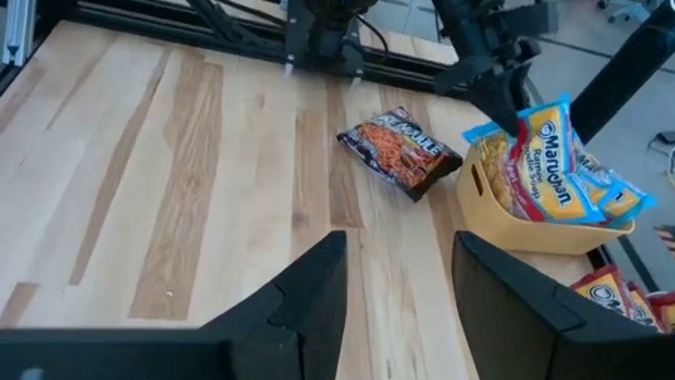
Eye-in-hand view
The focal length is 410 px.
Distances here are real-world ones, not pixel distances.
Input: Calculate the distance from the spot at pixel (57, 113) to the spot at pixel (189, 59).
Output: About 18.6cm
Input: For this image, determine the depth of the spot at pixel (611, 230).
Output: About 46.8cm
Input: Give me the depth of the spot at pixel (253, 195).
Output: About 46.7cm
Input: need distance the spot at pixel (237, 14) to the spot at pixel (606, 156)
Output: About 235.1cm
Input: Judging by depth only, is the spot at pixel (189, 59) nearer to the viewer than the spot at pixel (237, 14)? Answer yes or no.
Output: Yes
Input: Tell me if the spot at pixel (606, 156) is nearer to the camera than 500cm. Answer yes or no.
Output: Yes
